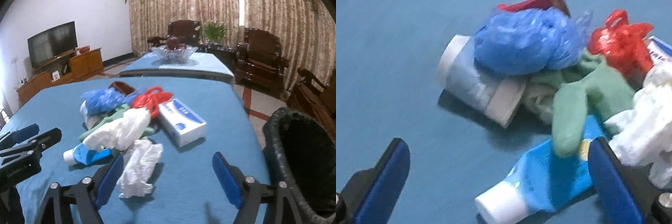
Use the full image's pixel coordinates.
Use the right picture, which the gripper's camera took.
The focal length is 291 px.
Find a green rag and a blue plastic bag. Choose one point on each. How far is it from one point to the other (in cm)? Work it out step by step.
Green rag: pixel (586, 103), depth ≈ 20.5 cm
Blue plastic bag: pixel (527, 42), depth ≈ 21.5 cm
Gap in the image plane ≈ 6.2 cm
Depth gap = 21.5 - 20.5 = 1.0 cm
Total distance = √(gap in the image plane² + depth gap²) = √(6.2² + 1.0²) = 6.3 cm
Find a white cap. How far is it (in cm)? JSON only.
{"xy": [503, 207], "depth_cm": 16.1}
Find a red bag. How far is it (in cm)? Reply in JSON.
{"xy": [622, 42], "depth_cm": 26.0}
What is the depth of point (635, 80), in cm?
25.4
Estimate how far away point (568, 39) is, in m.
0.23
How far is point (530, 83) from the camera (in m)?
0.23
